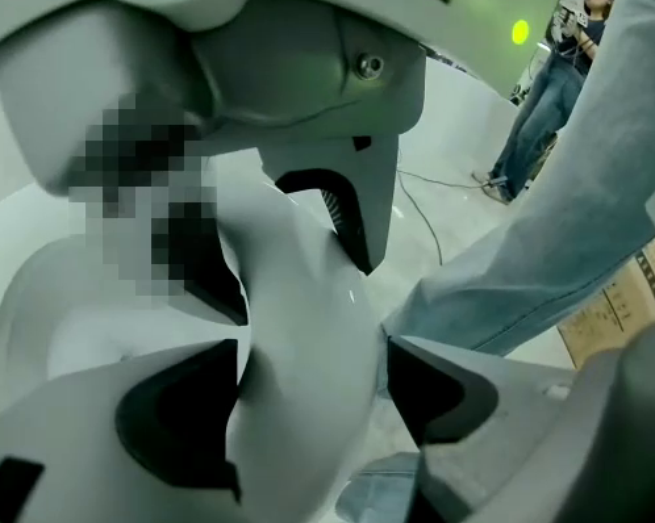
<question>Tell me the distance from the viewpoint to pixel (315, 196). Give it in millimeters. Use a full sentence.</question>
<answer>Pixel (315, 196) has a depth from the camera of 744mm.</answer>
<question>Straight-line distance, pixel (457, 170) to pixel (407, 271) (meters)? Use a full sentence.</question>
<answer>Going straight from pixel (457, 170) to pixel (407, 271) covers 1.012m.</answer>
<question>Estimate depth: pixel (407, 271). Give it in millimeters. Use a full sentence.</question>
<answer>The distance between the lens and pixel (407, 271) is 689mm.</answer>
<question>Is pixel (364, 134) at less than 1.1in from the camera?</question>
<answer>no</answer>
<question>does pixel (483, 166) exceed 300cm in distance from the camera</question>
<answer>no</answer>
